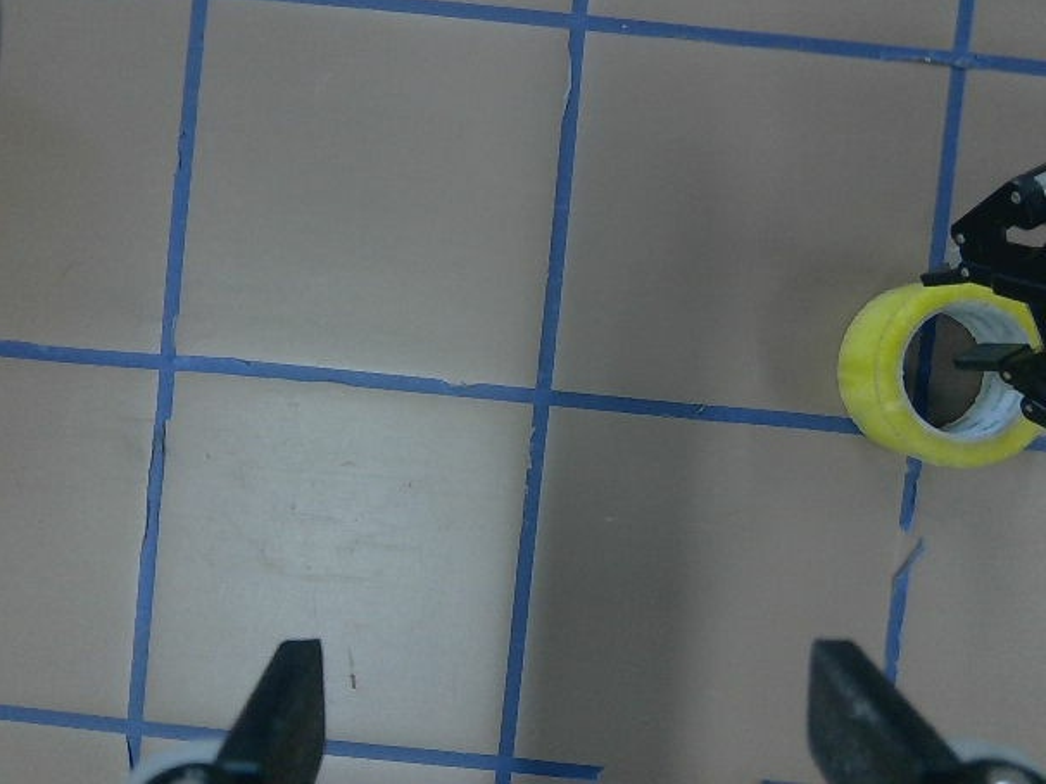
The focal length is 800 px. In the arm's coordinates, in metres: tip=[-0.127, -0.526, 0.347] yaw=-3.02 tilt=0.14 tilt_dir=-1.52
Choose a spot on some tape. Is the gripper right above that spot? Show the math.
Tape: pixel (995, 430)
Where the gripper would land: (518, 476)
Error right in the picture ≈ 0.280 m
Error up in the picture ≈ 0.026 m
Picture right, in the arm's axes = (cos(yaw), sin(yaw)) = (cos(-3.02), sin(-3.02)) = (-0.993, -0.121)
Picture up, in the arm's axes = (-sin(yaw), cos(yaw)) = (0.121, -0.993)
Move = error right × picture right + error up × picture up = 0.280 × (-0.993, -0.121) + 0.026 × (0.121, -0.993) = (-0.275, -0.060) m
Goal = tip + move = (-0.127, -0.526) + (-0.275, -0.060) = (-0.402, -0.586) m
Length of the move = √((-0.275)² + (-0.060)²) = 0.281 m
Lined up (within 0.02 m)? 0.281 ≥ 0.02, so no
